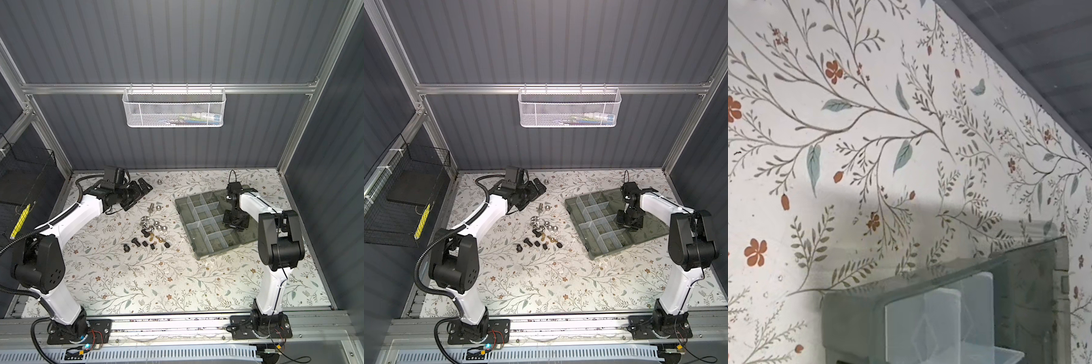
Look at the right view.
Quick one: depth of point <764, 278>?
roughly 266 mm
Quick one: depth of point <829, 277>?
roughly 309 mm
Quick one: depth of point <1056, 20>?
roughly 501 mm
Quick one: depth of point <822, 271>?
roughly 305 mm
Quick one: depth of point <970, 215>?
roughly 455 mm
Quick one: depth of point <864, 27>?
roughly 351 mm
